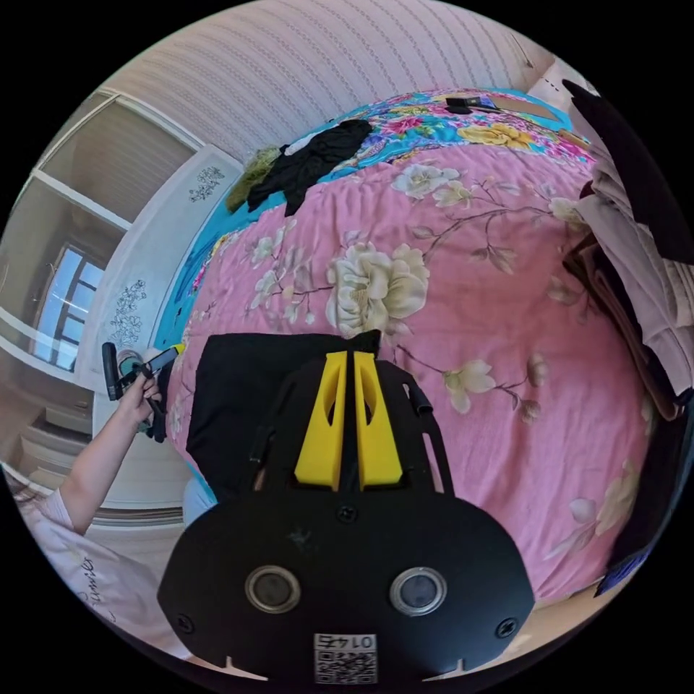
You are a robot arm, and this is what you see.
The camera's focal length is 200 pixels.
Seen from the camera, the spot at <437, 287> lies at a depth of 0.24 meters.
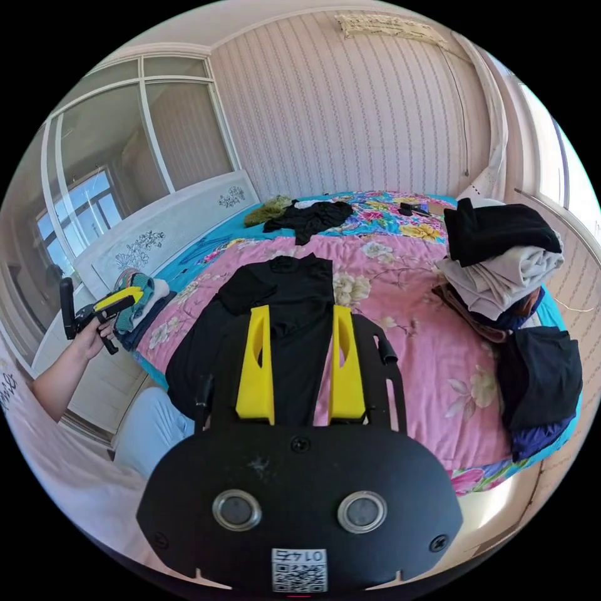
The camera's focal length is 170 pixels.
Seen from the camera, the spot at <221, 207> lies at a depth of 1.47 meters.
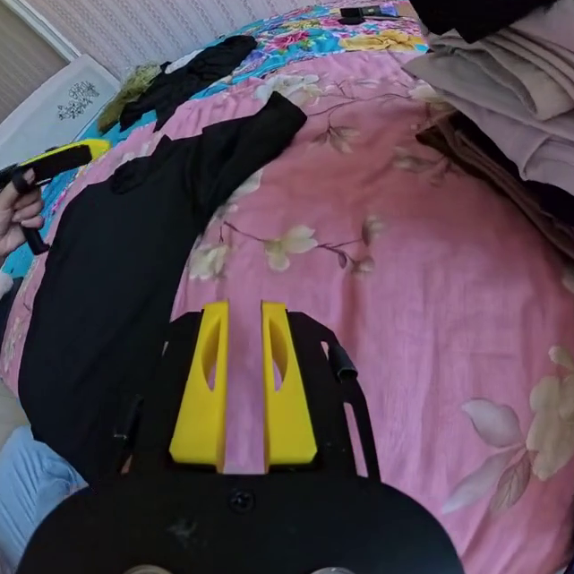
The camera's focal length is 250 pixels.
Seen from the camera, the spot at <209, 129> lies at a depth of 0.35 meters.
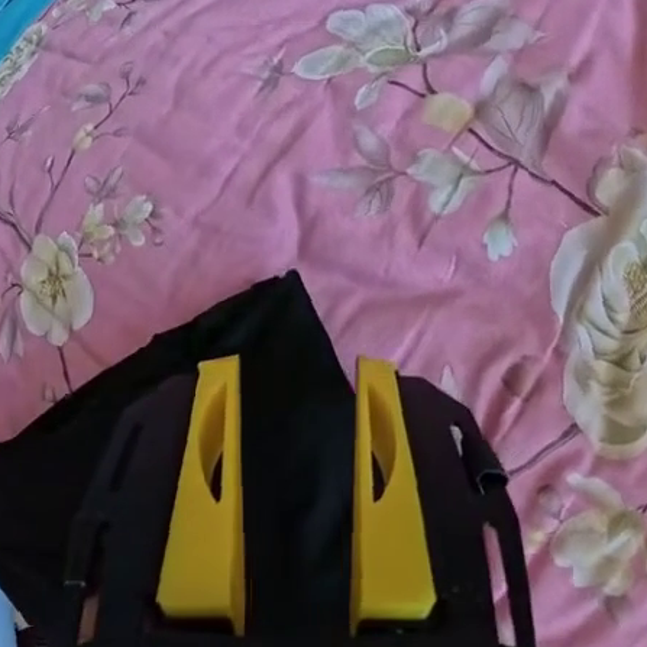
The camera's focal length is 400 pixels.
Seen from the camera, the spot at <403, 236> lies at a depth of 0.23 meters.
